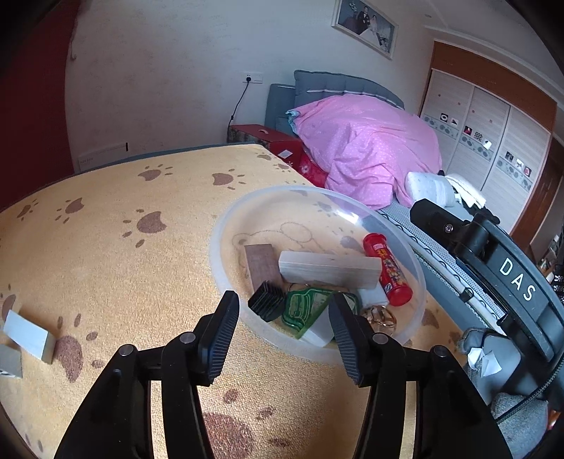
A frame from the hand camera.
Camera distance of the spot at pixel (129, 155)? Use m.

It's 1.141 metres away.

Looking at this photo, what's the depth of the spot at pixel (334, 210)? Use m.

I'd estimate 0.310 metres.

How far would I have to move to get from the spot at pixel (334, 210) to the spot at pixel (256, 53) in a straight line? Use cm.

It comes to 158.6 centimetres.

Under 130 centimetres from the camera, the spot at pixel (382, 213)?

Yes.

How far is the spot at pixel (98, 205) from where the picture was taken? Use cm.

It's roughly 22.6 centimetres from the lens.

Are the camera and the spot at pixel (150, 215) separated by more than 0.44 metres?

No.

